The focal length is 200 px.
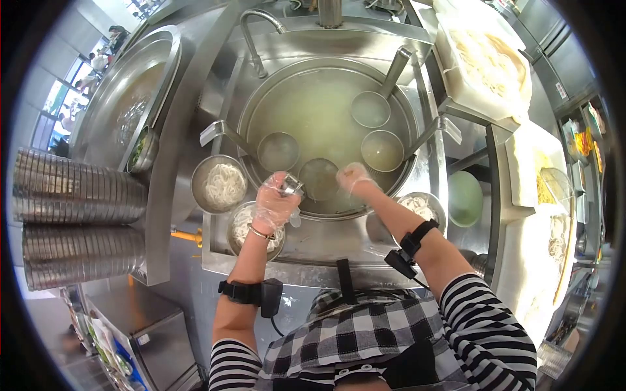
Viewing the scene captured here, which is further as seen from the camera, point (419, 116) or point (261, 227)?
point (419, 116)

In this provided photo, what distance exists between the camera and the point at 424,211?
1.506ft

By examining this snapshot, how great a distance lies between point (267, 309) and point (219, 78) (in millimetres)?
1143

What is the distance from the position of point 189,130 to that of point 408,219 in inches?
32.06

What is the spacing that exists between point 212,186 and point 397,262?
1.573ft

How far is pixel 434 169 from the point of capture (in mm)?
499

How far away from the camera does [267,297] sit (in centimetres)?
29.8

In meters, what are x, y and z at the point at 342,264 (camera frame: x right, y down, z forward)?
(0.075, 0.170, 0.476)

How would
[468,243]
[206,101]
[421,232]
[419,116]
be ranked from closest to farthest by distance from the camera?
[421,232] → [419,116] → [206,101] → [468,243]

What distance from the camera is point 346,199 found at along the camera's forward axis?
445 mm

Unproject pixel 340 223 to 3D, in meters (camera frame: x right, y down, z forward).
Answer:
(0.072, 0.070, 0.519)

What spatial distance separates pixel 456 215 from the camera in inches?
43.04

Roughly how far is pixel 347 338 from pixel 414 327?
0.281ft

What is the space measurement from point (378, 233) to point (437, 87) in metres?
0.545

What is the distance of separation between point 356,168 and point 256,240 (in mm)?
268

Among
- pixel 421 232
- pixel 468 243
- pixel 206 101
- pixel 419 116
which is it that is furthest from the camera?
pixel 468 243

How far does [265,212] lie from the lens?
1.041 ft

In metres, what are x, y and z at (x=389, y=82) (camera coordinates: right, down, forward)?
(0.216, -0.323, 0.471)

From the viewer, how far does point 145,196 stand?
45.7 cm

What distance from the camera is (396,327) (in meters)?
0.200

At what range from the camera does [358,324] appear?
22.0 centimetres

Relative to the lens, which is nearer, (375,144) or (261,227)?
(261,227)

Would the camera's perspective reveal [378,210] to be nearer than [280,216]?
No
